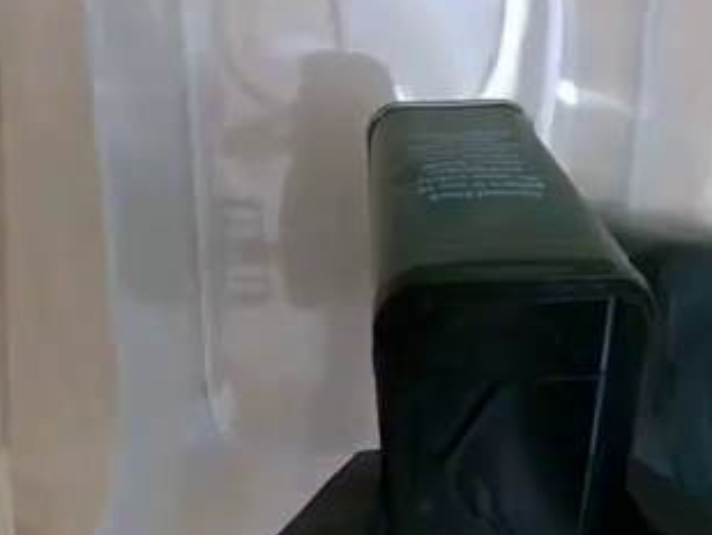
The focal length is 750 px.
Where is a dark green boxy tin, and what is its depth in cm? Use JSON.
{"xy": [514, 314], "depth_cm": 7.9}
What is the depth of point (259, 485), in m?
0.220
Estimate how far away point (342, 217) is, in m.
0.201
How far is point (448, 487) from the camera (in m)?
0.088
